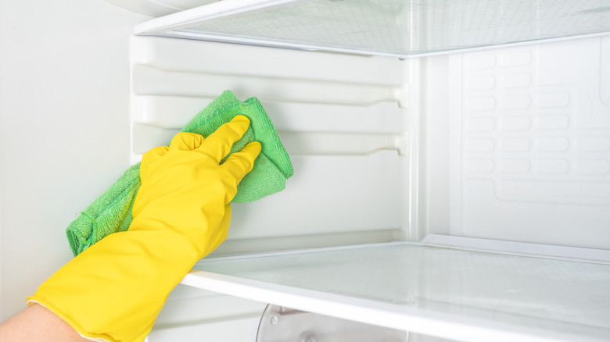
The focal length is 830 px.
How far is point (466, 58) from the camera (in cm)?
110.9
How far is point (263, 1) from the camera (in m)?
0.817
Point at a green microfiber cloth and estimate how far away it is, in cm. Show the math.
Pixel: (203, 125)
Edge pixels: (66, 233), (275, 131)
Apparent size = √((275 - 66)² + (233 - 131)²) = 233 px
Physical size ≈ 27.0 cm
Depth = focal length × physical size / apparent size = 830 × 27.0 / 233 = 96.2 cm
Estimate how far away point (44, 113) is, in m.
0.896
